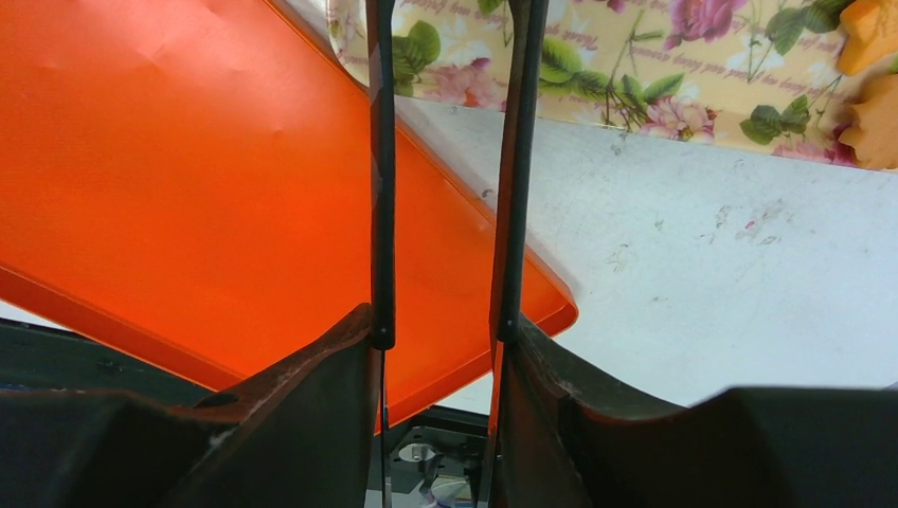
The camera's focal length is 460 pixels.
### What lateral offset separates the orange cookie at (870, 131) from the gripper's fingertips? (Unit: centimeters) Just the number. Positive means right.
18.3

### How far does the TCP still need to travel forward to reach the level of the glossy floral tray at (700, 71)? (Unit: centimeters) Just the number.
9.6

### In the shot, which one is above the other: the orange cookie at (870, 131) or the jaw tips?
the orange cookie at (870, 131)

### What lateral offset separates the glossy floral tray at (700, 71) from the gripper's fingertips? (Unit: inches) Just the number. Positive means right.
4.3

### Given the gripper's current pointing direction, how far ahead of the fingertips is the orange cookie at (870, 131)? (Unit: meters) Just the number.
0.081

